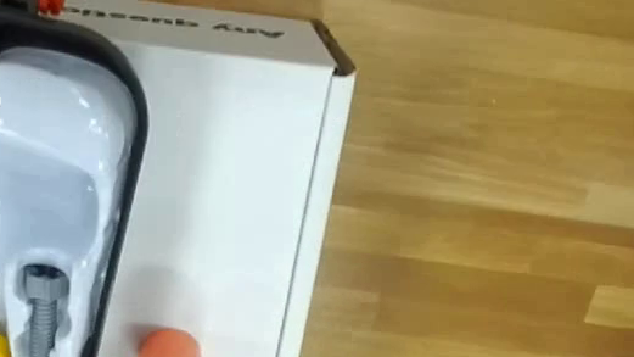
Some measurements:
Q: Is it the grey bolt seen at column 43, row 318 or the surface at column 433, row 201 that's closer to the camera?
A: the grey bolt seen at column 43, row 318
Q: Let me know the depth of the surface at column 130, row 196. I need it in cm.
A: 35.3 centimetres
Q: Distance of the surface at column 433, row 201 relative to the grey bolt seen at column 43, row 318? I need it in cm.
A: 25.8 centimetres
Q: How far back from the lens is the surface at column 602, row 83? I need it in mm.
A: 529 millimetres
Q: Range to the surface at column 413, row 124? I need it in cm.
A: 52.1 centimetres
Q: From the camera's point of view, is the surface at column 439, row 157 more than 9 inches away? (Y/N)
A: Y
